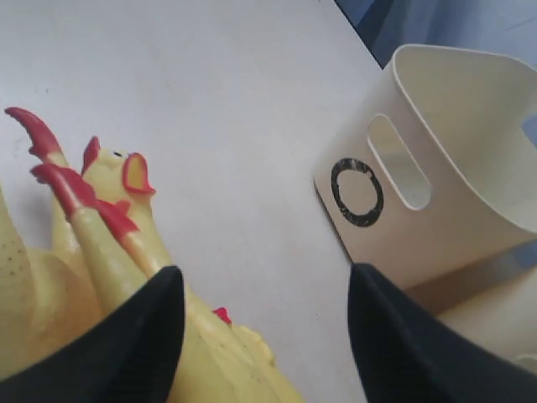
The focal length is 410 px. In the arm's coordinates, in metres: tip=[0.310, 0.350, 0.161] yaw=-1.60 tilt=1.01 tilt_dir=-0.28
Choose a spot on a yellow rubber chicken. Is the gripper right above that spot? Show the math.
Yellow rubber chicken: pixel (226, 364)
Where the gripper would land: (213, 335)
Gap right in the image ≈ 0.010 m
Gap up in the image ≈ -0.008 m
Image right, in the arm's axes = (cos(yaw), sin(yaw)) = (cos(-1.60), sin(-1.60)) = (-0.029, -1.000)
Image up, in the arm's axes = (-sin(yaw), cos(yaw)) = (1.000, -0.029)
Move = gap right · image right + gap up · image up = 0.010 · (-0.029, -1.000) + (-0.008) · (1.000, -0.029) = (-0.008, -0.010) m
Target = tip + move = (0.310, 0.350) + (-0.008, -0.010) = (0.302, 0.340) m
Distance to move = √((-0.008)² + (-0.010)²) = 0.013 m
Lined up (within 0.02 m)? 0.013 < 0.02, so yes
